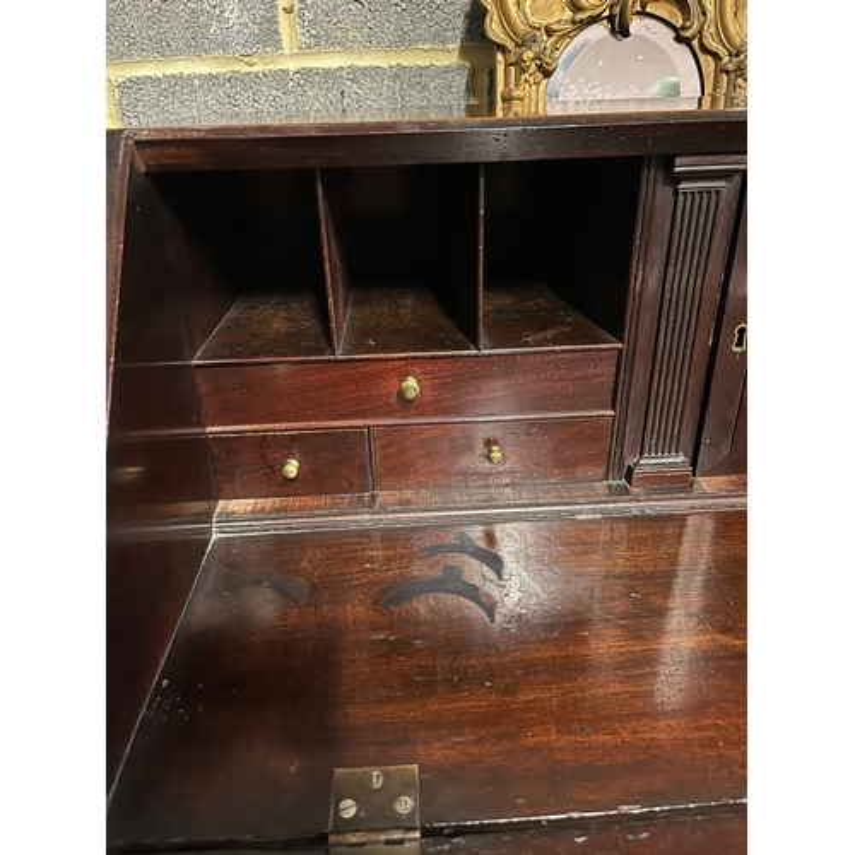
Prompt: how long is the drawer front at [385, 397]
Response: The estimated length of the drawer front at [385, 397] is 353 millimeters.

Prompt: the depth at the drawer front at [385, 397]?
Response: Relative to the camera, the drawer front at [385, 397] sits at a depth of 755 millimeters.

